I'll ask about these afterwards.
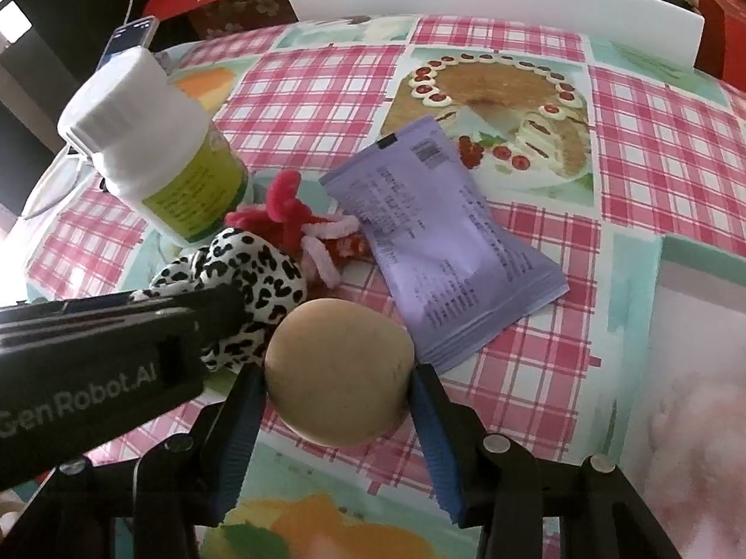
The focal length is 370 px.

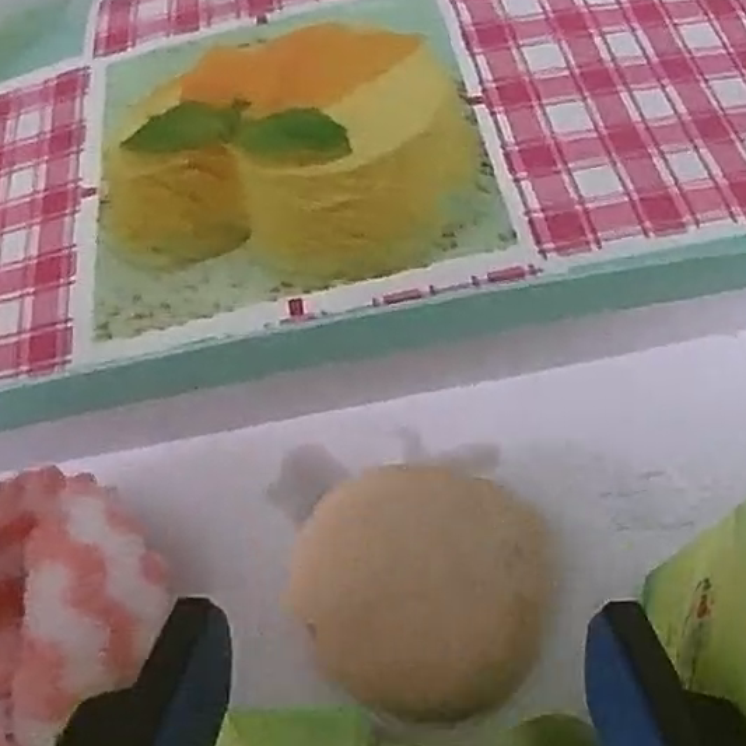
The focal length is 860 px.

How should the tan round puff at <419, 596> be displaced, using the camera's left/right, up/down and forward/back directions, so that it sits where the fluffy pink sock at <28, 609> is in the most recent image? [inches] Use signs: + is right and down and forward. (-2.9, 0.1, -0.5)
